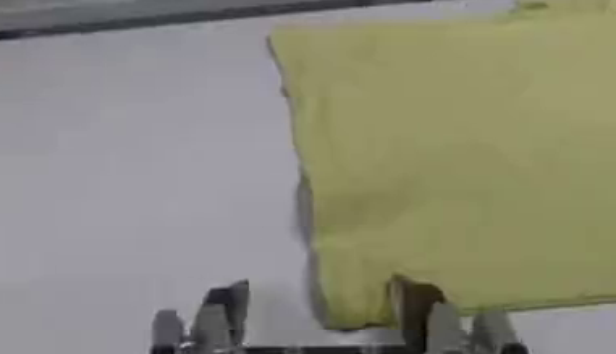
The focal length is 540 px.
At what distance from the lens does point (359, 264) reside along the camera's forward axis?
247 millimetres

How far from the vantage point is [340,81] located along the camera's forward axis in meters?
0.434

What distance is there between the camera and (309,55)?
49.2 centimetres

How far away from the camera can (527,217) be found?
0.275 metres

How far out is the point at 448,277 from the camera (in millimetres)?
241

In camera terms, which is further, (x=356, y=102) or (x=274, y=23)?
(x=274, y=23)

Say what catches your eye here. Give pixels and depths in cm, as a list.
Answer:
- shirt [547, 139]: 34.1 cm

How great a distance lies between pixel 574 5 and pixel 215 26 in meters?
0.400

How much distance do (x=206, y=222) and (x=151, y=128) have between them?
0.131m

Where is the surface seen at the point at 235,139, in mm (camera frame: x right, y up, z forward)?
(-50, 26, 368)

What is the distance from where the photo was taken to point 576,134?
34.6cm

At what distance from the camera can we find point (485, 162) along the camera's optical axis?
32.0 centimetres

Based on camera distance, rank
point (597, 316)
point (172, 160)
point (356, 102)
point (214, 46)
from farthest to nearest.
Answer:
point (214, 46)
point (356, 102)
point (172, 160)
point (597, 316)

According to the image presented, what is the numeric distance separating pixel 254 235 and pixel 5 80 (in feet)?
1.141

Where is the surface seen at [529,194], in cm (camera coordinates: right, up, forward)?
(11.9, -0.9, 29.1)

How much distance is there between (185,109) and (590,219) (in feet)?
0.939

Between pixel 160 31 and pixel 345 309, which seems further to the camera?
pixel 160 31

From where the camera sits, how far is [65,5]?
0.979 m
